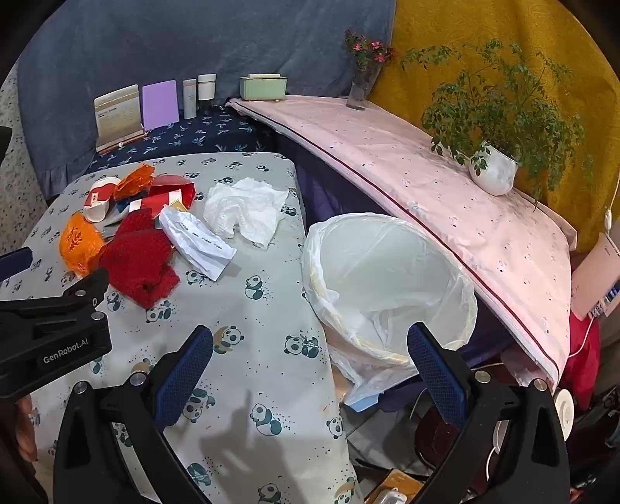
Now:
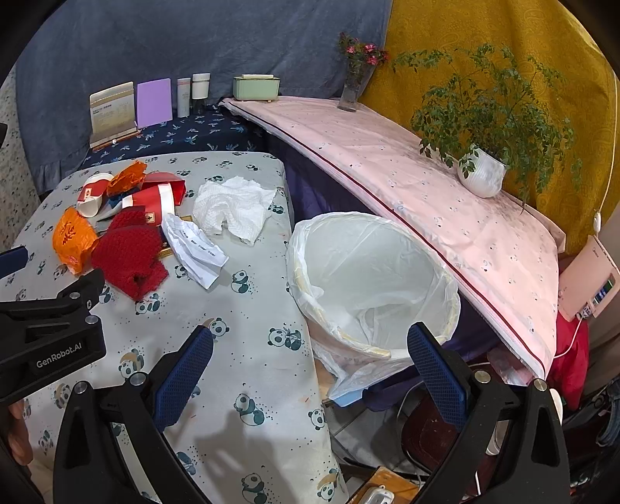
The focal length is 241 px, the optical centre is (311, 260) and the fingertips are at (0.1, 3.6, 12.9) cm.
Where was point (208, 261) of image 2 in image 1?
[215, 253]
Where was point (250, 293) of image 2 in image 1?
[264, 299]
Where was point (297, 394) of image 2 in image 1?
[315, 403]
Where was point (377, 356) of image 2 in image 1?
[395, 363]
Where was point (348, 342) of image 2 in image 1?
[367, 349]
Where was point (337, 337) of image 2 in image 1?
[356, 344]
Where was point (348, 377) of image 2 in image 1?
[365, 382]
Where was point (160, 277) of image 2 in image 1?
[171, 283]
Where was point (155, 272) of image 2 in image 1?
[166, 278]
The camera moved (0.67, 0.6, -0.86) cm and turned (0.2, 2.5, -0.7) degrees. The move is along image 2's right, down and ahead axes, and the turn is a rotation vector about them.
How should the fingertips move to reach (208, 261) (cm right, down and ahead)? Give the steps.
In image 1: (215, 253)
Lens distortion: small
Without the rotation = (215, 253) rotated by (-0.2, -2.5, 0.7) degrees = (203, 252)
Shift in y = 252 - 261 = -9 px, too small to triangulate
Estimated depth ≈ 24.6 cm
Right of the camera ≈ -11.3 cm
Down from the camera ≈ 0.0 cm
From the fingertips = (right, down, depth) - fingertips = (-11.3, 0.0, 24.6) - (0.1, 3.6, 12.9) = (-11.4, -3.6, 11.7) cm
Between the fingers? no
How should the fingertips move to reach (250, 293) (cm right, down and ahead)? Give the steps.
In image 1: (264, 299)
Lens distortion: small
Without the rotation = (264, 299) rotated by (-0.2, -2.5, 0.7) degrees = (252, 300)
Shift in y = 300 - 293 = 7 px, too small to triangulate
Estimated depth ≈ 26.7 cm
Right of the camera ≈ -7.0 cm
Down from the camera ≈ 3.7 cm
From the fingertips = (right, down, depth) - fingertips = (-7.0, 3.7, 26.7) - (0.1, 3.6, 12.9) = (-7.1, 0.1, 13.8) cm
Between the fingers? no
